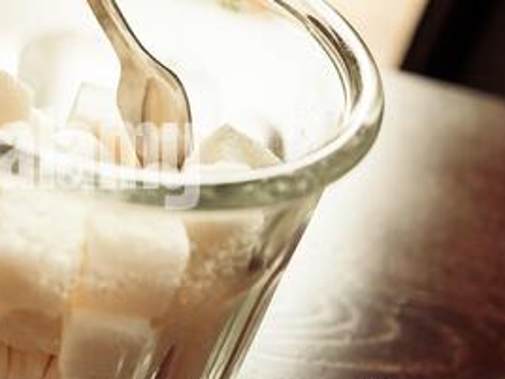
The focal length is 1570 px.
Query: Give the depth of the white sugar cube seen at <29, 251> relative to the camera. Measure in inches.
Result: 9.3
